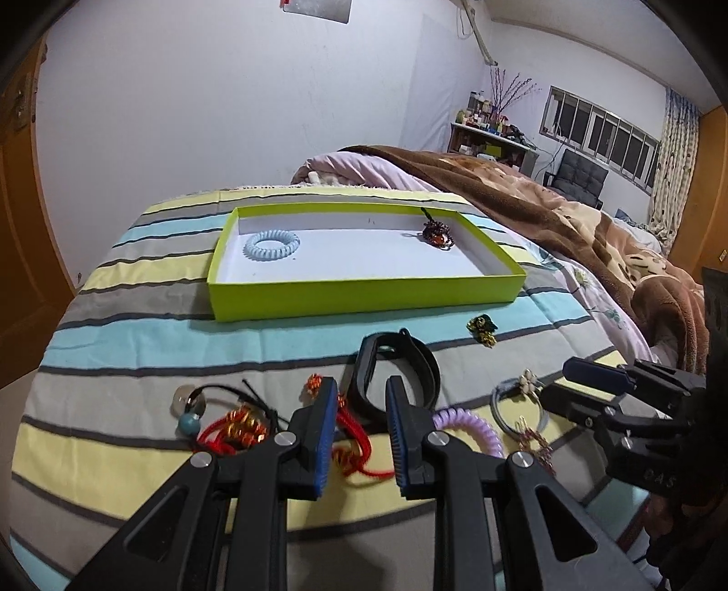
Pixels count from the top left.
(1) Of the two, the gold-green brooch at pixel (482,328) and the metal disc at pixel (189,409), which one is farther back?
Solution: the gold-green brooch
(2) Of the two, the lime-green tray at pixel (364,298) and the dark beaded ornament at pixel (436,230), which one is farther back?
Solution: the dark beaded ornament
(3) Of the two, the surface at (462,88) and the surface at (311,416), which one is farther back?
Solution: the surface at (462,88)
